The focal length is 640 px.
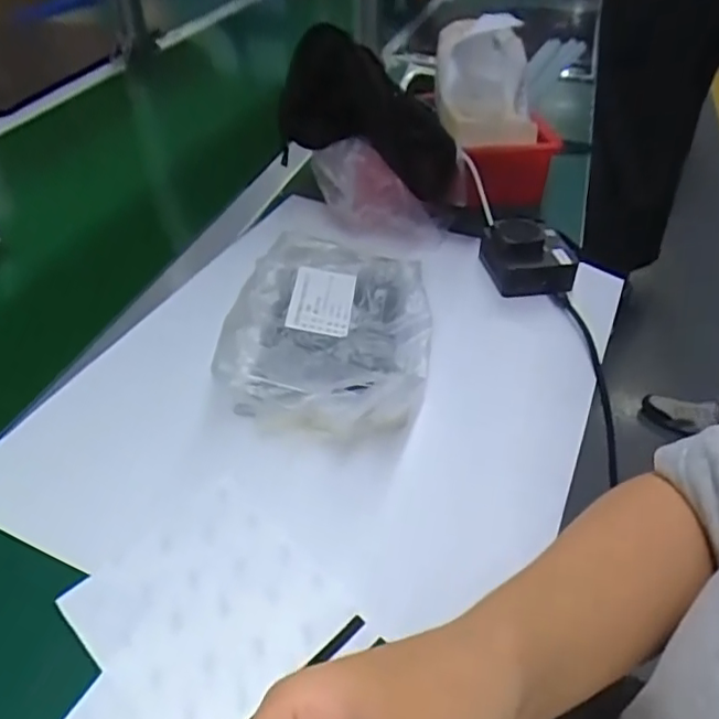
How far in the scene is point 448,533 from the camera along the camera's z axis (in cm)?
82.9

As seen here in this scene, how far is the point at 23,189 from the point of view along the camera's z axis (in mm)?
1065

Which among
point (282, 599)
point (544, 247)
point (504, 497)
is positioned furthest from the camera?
point (504, 497)

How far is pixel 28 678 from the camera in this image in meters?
0.33

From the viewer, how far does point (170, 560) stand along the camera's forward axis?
1.266 ft

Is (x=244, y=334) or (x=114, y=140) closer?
(x=244, y=334)

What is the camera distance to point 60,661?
0.34m

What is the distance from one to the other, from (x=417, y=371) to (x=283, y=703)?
0.30 meters

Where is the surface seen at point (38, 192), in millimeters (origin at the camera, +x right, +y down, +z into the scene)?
(-545, -283, 1088)

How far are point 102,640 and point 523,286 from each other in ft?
1.45

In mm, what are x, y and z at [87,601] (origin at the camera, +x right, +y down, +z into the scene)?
(-156, 139, 368)

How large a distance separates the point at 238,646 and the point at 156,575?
0.07 metres

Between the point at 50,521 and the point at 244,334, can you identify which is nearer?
the point at 50,521

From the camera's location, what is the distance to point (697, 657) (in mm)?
253

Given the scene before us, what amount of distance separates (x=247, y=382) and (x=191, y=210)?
1.04m

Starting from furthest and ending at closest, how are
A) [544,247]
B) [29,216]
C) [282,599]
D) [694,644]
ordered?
[29,216] > [544,247] > [282,599] > [694,644]

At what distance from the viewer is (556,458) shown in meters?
0.75

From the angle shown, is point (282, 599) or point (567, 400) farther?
point (567, 400)

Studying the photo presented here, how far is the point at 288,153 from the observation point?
26.85 inches

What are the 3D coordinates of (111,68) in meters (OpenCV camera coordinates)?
(-0.412, -0.484, 1.069)

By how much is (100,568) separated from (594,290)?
20.47 inches

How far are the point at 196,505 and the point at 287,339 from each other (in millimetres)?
146

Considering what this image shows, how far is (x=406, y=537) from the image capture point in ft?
2.73
